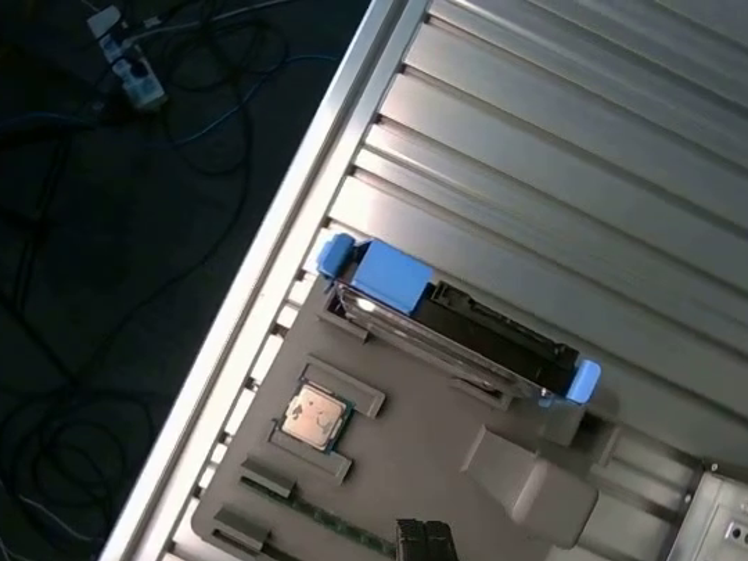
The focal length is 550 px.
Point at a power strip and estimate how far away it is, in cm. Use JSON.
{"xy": [128, 61], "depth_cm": 115.3}
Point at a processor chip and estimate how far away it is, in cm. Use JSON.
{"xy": [313, 419], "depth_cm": 34.5}
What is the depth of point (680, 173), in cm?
37.5
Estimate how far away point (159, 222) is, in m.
1.17
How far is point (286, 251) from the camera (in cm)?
36.9
